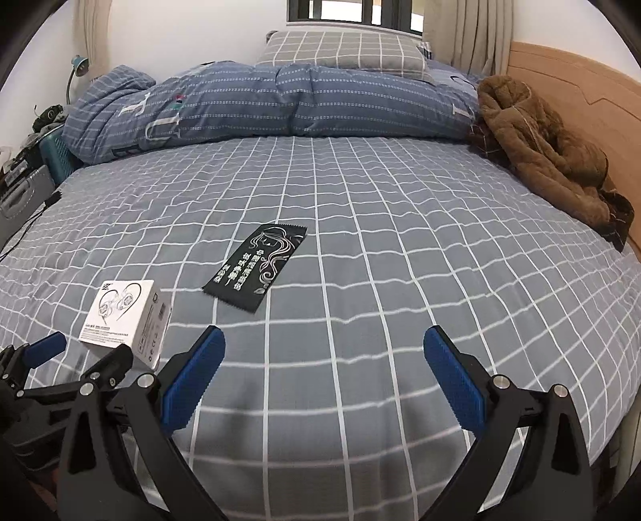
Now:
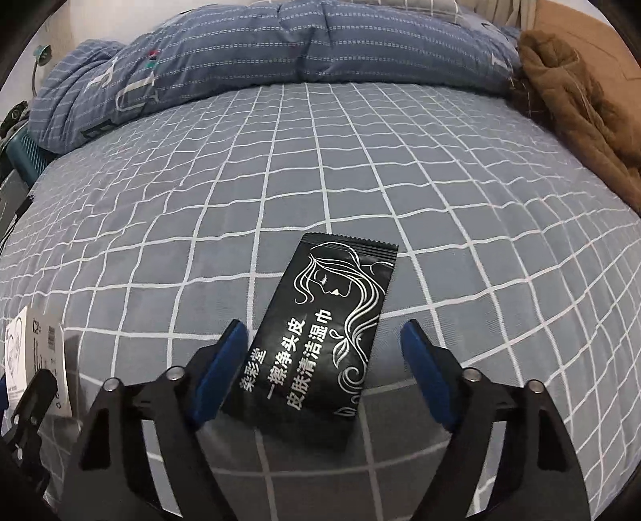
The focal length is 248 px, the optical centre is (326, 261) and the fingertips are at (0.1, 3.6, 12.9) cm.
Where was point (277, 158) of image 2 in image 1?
[258, 190]
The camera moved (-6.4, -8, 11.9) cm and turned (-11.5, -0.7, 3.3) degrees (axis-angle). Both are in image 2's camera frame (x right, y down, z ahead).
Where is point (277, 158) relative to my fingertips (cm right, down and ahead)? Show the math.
Match in image 1: (258, 190)
Lens distortion: too large to triangulate
Estimated depth ≈ 23.3 cm
Right of the camera ≈ -5.0 cm
Down from the camera ≈ -10.5 cm
From the fingertips = (right, down, depth) - fingertips = (-5.0, -10.5, 23.3) - (0.1, 3.6, 12.9) = (-5.1, -14.1, 10.4) cm
Would closing now pinch that exact spot? no
